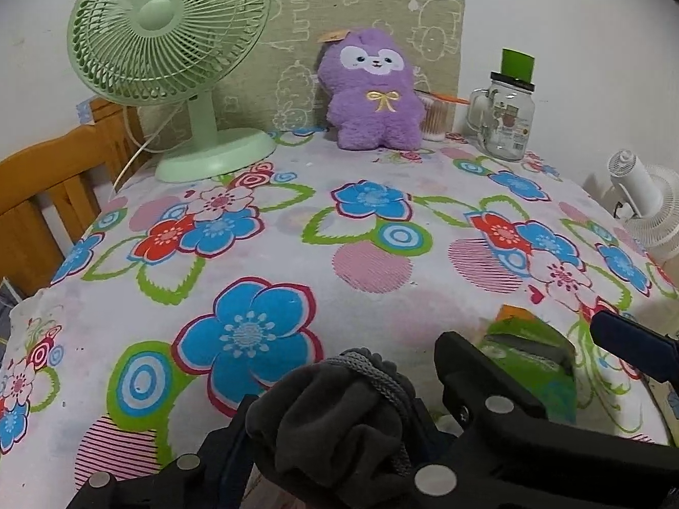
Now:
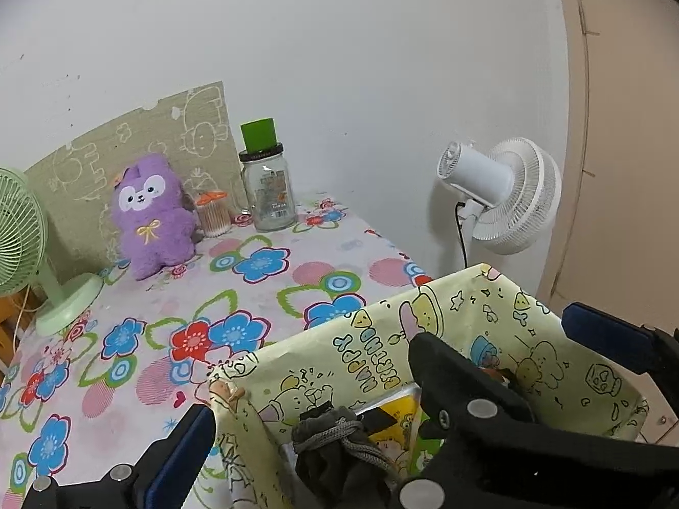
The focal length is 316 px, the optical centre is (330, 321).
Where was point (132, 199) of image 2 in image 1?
[363, 60]
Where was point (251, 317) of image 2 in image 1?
[553, 232]
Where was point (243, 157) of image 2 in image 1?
[497, 76]
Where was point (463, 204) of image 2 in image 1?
[621, 205]
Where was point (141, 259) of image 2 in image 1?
[367, 124]
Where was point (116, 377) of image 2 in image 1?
[398, 243]
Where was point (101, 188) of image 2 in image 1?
[297, 41]
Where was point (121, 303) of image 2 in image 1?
[332, 164]
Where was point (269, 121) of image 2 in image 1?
[530, 59]
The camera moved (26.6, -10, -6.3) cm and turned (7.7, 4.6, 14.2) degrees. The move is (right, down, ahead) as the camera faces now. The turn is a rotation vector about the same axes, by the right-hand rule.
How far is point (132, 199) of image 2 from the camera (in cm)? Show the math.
Match in image 1: (363, 60)
Lens distortion: too large to triangulate
Depth by eye ≈ 42.2 cm
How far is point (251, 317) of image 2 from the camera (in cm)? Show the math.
Match in image 1: (553, 232)
Lens distortion: too large to triangulate
Depth by eye ≈ 34.3 cm
